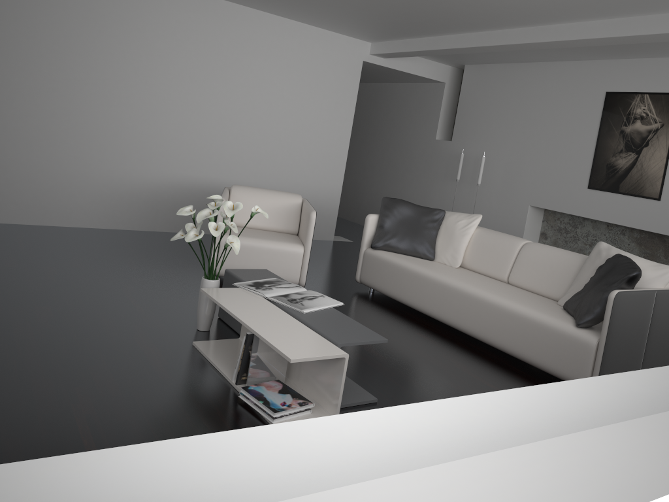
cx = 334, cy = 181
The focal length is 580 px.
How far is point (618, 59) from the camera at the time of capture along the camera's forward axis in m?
5.79

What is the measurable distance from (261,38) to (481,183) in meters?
3.18

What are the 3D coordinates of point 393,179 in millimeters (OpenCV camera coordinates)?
(881, -37, 8572)

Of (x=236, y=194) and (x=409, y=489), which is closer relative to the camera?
(x=409, y=489)

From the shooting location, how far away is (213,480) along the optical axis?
21.5 inches

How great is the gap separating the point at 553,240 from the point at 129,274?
459 centimetres

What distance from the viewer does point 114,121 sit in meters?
5.63

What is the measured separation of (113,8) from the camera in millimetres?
5476

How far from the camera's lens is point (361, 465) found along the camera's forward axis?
0.61 metres

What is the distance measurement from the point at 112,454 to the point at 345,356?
6.60 feet

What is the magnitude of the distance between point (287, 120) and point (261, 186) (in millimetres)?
818

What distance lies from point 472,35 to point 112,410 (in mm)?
4686

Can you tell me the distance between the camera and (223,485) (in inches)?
21.3

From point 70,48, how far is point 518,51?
4.51 meters

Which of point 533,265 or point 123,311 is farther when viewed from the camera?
point 533,265

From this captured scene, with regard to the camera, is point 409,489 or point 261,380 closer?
point 409,489

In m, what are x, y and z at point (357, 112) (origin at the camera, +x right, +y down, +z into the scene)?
(0.37, -1.16, 9.54)

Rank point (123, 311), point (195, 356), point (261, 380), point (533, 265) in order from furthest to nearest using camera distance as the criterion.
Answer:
point (533, 265) → point (123, 311) → point (195, 356) → point (261, 380)

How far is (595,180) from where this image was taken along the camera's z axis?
5863 millimetres

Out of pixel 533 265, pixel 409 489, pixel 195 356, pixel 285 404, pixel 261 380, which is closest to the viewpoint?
pixel 409 489

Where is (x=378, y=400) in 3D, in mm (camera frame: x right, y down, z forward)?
(216, 1070, 2819)

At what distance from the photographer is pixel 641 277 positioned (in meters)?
3.56

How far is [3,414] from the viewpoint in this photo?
217 cm
